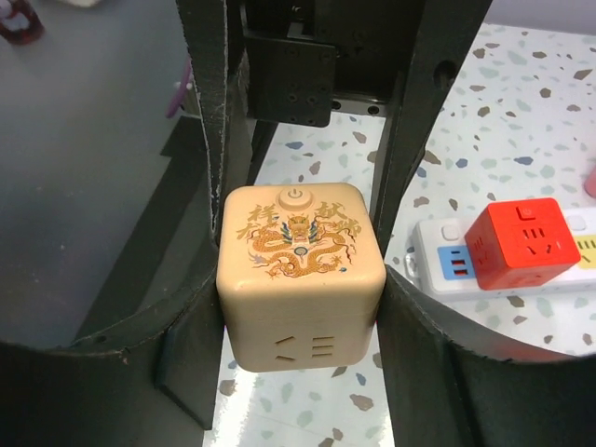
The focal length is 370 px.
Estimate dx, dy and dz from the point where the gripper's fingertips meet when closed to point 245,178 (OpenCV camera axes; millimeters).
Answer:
(-27, -42, 24)

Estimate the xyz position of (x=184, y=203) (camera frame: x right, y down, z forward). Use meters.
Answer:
(-0.138, -0.029, 0.418)

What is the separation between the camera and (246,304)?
116mm

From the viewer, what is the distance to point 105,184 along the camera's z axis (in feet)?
1.433

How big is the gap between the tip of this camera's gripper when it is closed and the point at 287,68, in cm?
9.0

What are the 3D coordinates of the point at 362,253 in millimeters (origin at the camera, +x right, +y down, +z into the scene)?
(19, 8, 121)

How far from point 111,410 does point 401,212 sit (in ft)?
1.232

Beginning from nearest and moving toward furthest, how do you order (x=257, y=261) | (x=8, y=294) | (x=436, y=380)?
(x=436, y=380) → (x=257, y=261) → (x=8, y=294)

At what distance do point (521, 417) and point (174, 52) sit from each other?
619 millimetres

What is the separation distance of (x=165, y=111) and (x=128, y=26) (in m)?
0.215

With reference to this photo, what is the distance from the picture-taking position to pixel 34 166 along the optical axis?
0.457m

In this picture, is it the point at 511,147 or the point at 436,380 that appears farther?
the point at 511,147

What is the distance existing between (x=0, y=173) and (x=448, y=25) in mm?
545

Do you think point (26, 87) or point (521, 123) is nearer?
point (521, 123)

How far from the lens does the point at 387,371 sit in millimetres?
112

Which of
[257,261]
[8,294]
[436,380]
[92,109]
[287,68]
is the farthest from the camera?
[92,109]

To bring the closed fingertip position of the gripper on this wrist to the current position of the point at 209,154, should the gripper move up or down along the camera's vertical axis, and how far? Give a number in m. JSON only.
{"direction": "up", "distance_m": 0.047}

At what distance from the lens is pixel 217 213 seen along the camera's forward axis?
14.8 centimetres

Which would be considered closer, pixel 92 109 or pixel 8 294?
pixel 8 294

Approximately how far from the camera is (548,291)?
1.144 ft

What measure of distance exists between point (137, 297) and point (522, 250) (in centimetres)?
35.4

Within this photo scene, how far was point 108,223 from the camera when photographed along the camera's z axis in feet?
1.347

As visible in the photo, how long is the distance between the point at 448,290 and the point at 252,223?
10.15 inches

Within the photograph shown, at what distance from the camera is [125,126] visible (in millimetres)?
480

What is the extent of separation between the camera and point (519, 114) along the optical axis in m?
0.463

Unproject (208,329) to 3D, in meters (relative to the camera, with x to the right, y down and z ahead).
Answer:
(-0.028, 0.029, 0.107)

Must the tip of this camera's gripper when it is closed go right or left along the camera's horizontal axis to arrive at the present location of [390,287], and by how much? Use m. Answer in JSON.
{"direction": "right", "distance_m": 0.028}
